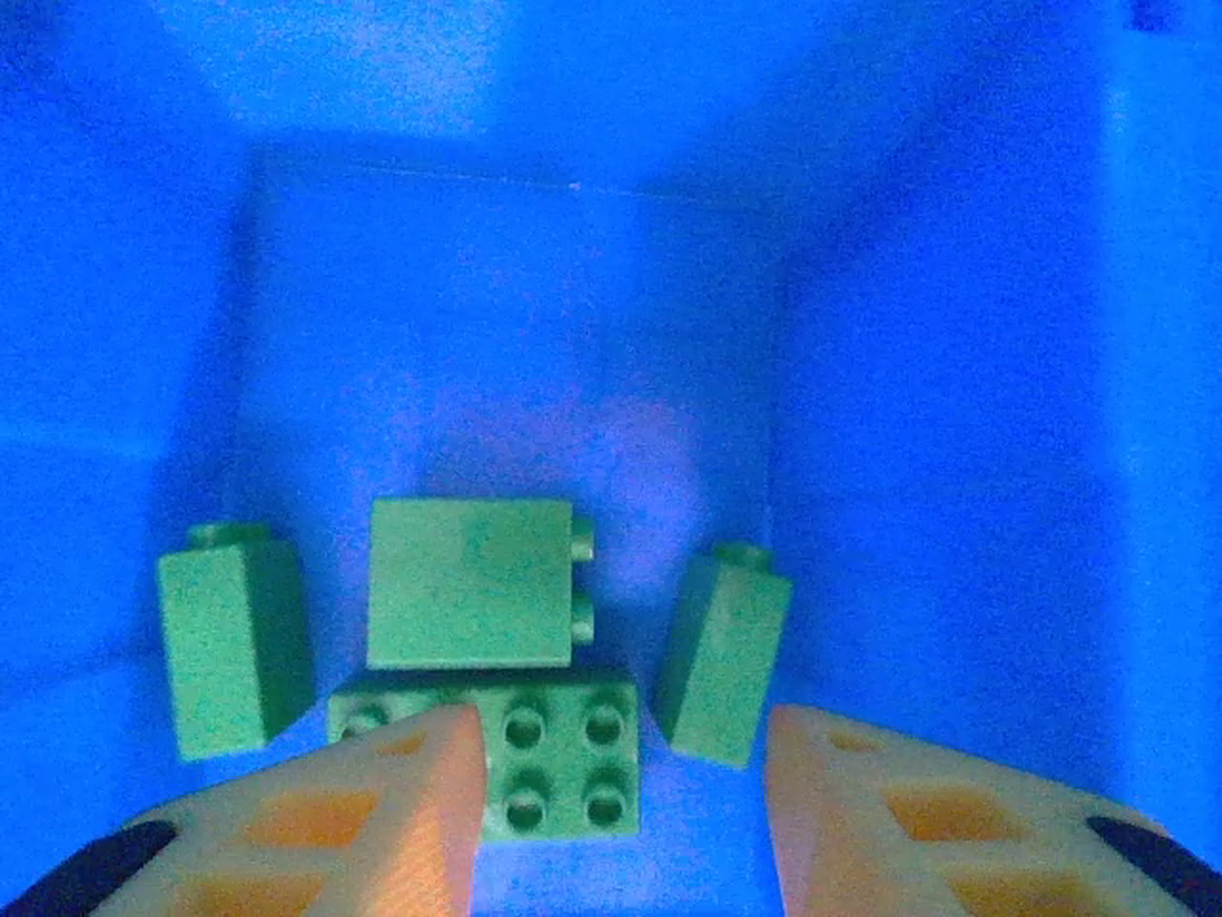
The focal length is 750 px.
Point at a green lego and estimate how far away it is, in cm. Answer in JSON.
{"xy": [235, 625], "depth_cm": 13.8}
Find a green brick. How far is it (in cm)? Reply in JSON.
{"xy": [468, 574], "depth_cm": 14.2}
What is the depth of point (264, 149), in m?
0.171
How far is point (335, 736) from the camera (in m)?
0.148
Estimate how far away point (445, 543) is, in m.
0.143
